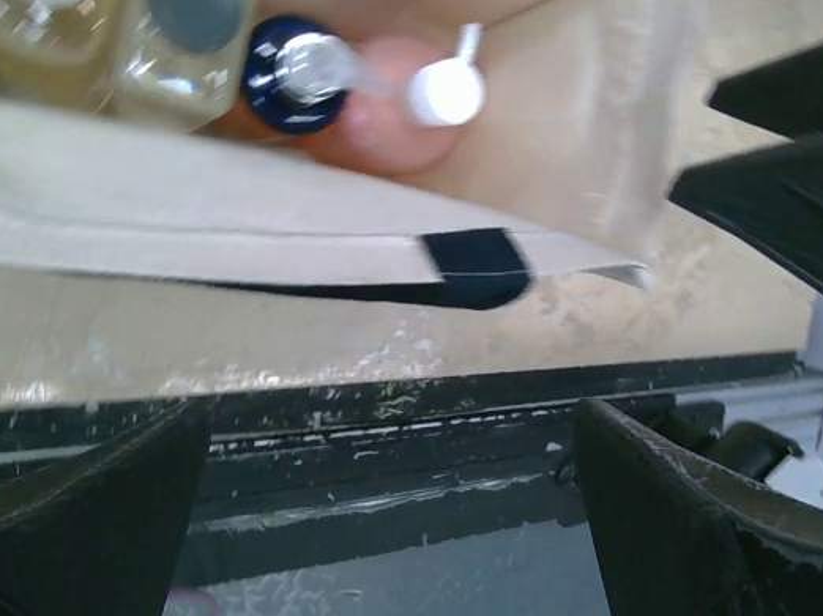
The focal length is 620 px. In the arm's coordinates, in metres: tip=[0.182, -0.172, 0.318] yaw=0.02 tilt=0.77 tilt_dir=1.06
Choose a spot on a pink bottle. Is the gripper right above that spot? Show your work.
Pink bottle: at (440, 95)
Going straight down, the gripper lands at: (208, 266)
Gap right in the picture ~ 0.086 m
Gap up in the picture ~ 0.095 m
Picture right, in the arm's axes = (cos(yaw), sin(yaw)) = (cos(0.02), sin(0.02)) = (1.000, 0.020)
Picture up, in the arm's axes = (-sin(yaw), cos(yaw)) = (-0.020, 1.000)
Move = gap right * picture right + gap up * picture up = 0.086 * (1.000, 0.020) + 0.095 * (-0.020, 1.000) = (0.084, 0.097) m
Target = tip + move = (0.182, -0.172) + (0.084, 0.097) = (0.266, -0.075) m
Length of the move = sqrt(0.084**2 + 0.097**2) = 0.128 m
Lined up (within 0.02 m)? 0.128 >= 0.02, so no
